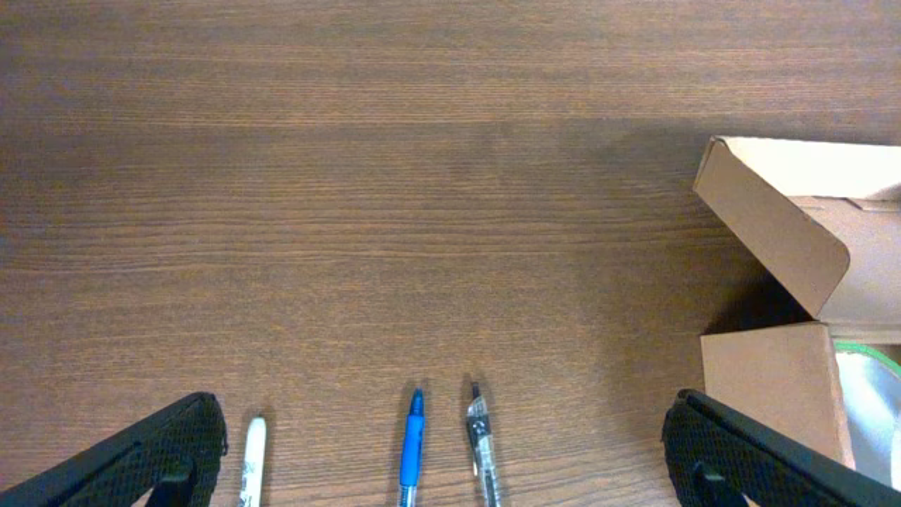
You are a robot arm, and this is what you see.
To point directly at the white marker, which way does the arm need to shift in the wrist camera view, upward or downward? Down, toward the white marker.
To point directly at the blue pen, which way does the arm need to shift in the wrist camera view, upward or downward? Down, toward the blue pen.
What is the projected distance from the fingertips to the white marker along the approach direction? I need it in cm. Something like 12.5 centimeters.
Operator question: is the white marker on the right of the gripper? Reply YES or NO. NO
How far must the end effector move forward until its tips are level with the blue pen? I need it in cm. That'd be 12.6 centimeters.
